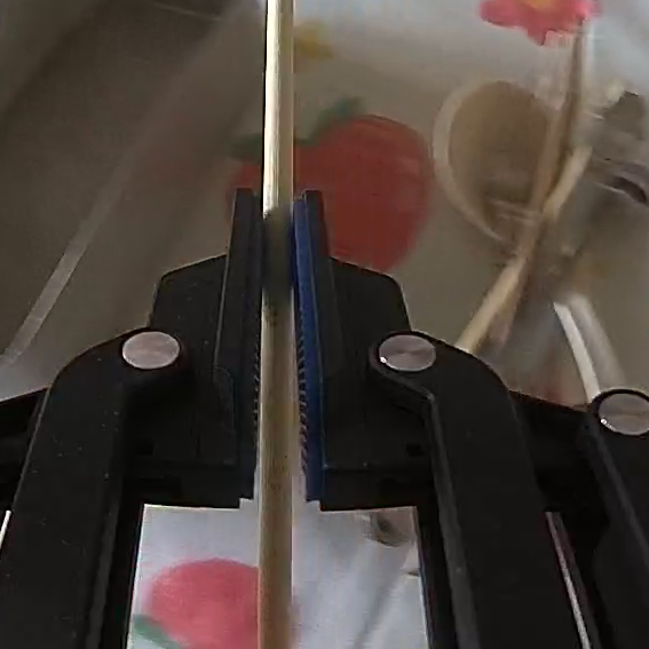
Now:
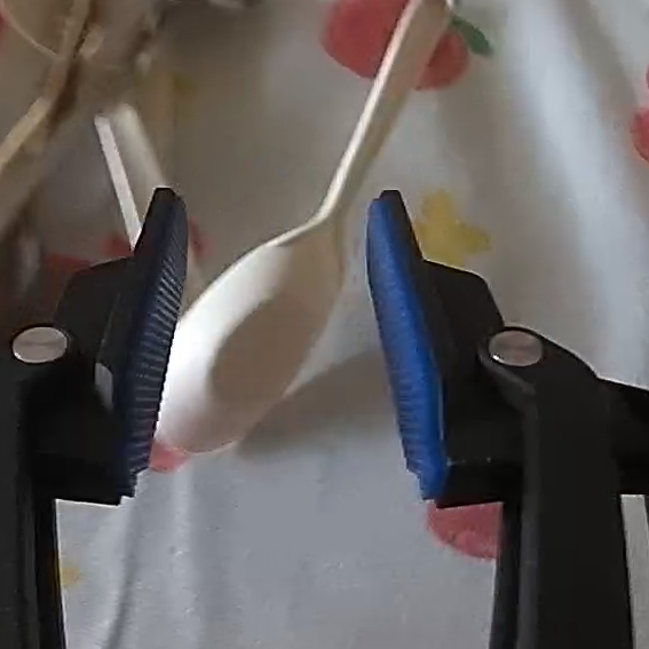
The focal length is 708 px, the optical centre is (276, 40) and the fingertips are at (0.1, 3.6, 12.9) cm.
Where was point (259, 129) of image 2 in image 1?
out of view
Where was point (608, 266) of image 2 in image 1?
out of view
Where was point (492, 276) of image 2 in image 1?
out of view
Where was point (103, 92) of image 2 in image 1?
[556, 279]
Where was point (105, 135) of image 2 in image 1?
[568, 322]
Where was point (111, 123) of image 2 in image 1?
[570, 310]
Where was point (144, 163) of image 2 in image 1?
[601, 347]
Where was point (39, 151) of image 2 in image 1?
[507, 331]
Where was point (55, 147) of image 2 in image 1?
[519, 327]
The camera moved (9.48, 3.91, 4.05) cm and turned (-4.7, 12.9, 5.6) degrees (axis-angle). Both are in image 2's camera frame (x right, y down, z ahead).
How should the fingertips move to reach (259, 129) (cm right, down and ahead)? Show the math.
Match in image 1: out of view, so can't triangulate
Estimated depth ≈ 20.2 cm
Right of the camera = (x − centre x) × depth / focal length = (259 − 276) × 20.2 / 708 = -0.5 cm
Down from the camera = (y − centre y) × depth / focal length = (129 − 40) × 20.2 / 708 = 2.5 cm
Offset = (right, down, depth) − fingertips = (-0.5, 2.5, 20.2) − (0.1, 3.6, 12.9) = (-0.6, -1.1, 7.3) cm
Between the fingers? no
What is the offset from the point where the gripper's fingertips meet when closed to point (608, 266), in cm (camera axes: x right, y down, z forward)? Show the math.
Match in image 1: out of view, so can't triangulate
Estimated depth ≈ 17.0 cm
Right of the camera ≈ 9.0 cm
Down from the camera ≈ 6.1 cm
Offset = (right, down, depth) − fingertips = (9.0, 6.1, 17.0) − (0.1, 3.6, 12.9) = (8.9, 2.5, 4.1) cm
Between the fingers? no
